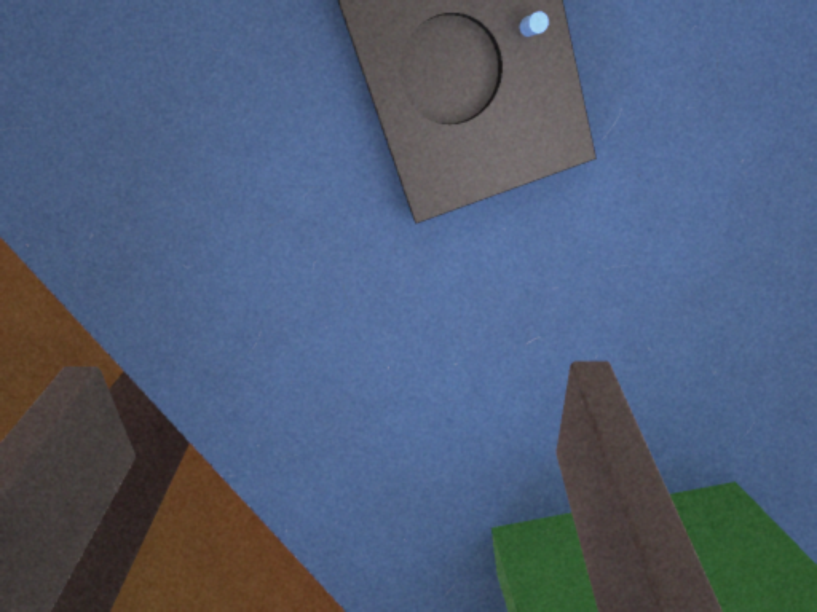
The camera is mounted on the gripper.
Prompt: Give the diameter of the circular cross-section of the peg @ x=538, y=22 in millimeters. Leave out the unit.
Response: 7

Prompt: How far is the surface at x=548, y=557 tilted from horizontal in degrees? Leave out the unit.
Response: 90

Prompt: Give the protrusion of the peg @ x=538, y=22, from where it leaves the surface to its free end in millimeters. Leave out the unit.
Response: 12

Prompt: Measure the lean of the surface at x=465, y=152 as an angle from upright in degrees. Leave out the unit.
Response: 90

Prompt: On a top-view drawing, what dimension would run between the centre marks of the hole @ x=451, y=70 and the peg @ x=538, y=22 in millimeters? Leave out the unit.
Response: 31

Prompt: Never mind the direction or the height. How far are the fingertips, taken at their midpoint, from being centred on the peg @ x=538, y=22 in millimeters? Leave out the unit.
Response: 95

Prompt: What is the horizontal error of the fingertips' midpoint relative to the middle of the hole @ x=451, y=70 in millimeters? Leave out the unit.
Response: 65

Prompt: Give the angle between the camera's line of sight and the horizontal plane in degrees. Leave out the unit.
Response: 69

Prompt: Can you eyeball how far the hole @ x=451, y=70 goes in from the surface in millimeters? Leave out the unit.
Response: 7

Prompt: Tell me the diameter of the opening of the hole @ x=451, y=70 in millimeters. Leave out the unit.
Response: 38

